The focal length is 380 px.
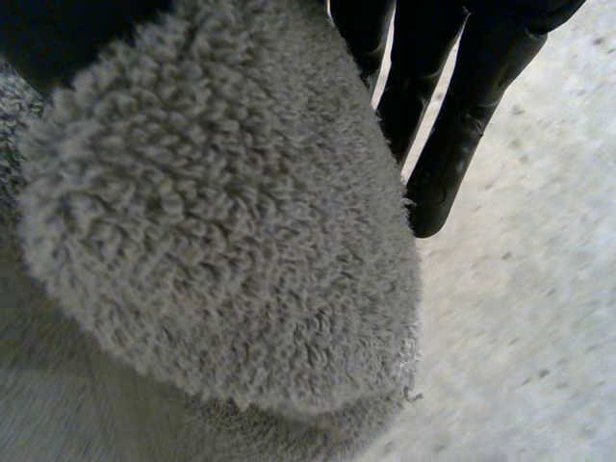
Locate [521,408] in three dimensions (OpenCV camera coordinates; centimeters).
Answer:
(22.8, 19.0, 39.5)

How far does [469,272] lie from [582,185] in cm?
19.8

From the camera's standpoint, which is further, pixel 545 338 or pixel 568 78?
pixel 568 78

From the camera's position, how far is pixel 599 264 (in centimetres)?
44.6

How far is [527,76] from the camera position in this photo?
55.2cm

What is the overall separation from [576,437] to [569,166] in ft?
1.059

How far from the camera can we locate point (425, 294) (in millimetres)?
447

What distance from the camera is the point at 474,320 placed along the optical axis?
0.431 meters

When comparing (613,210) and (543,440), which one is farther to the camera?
(613,210)

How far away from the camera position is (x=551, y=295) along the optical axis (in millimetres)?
436

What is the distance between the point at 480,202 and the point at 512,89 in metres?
0.194

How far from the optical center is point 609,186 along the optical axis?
481mm

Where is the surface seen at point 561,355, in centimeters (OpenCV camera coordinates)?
(28.1, 14.0, 41.1)

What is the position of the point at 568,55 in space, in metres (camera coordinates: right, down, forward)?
(0.396, -0.259, 0.563)

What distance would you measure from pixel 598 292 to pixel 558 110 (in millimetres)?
258

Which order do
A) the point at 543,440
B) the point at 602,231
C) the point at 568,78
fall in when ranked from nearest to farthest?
the point at 543,440 < the point at 602,231 < the point at 568,78

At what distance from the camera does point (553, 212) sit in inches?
18.64

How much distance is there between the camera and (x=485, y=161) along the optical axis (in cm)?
50.6

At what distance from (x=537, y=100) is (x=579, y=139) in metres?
0.079

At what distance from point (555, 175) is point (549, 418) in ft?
0.966

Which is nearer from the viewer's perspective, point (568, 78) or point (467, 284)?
point (467, 284)

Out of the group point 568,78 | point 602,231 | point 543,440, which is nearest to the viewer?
point 543,440

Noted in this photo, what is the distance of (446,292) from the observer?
1.460 feet
